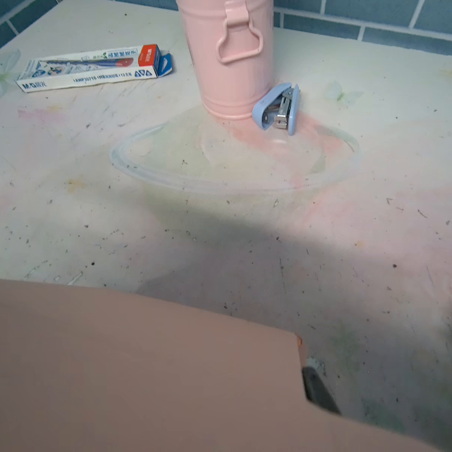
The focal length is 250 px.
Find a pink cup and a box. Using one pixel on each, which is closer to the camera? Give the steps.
Pink cup: pixel (227, 27), depth ≈ 22.3 cm
Box: pixel (129, 63), depth ≈ 34.1 cm
Depths: 22.3 < 34.1
Closer: pink cup
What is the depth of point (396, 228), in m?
0.23
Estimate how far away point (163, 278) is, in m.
0.23
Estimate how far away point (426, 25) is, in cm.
34.8
